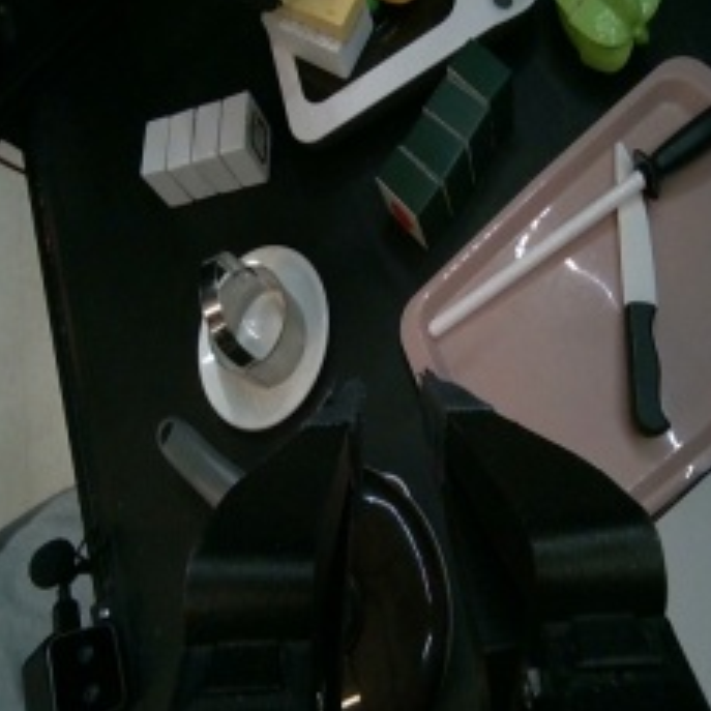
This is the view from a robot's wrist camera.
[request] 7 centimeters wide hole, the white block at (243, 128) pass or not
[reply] yep
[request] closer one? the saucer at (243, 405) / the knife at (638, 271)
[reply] the knife
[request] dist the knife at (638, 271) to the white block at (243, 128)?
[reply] 27.3 centimeters
